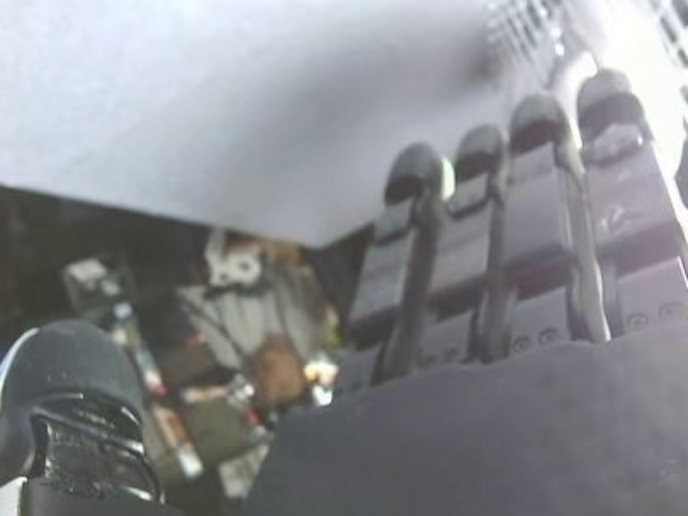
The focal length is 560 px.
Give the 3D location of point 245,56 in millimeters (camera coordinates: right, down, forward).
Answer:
(-62, -128, 374)

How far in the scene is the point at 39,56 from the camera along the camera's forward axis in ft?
0.991

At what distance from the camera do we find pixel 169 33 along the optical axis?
0.326m

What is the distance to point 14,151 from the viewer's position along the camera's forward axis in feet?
1.204

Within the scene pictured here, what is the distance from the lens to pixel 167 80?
36.4 centimetres

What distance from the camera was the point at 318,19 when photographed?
37.0 cm

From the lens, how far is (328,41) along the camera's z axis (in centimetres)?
39.7

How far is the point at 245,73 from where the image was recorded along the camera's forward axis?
1.286ft

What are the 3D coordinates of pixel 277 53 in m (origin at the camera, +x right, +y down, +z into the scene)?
(-0.043, -0.135, 0.384)

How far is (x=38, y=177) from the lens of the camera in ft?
1.329

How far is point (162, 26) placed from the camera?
0.317 metres
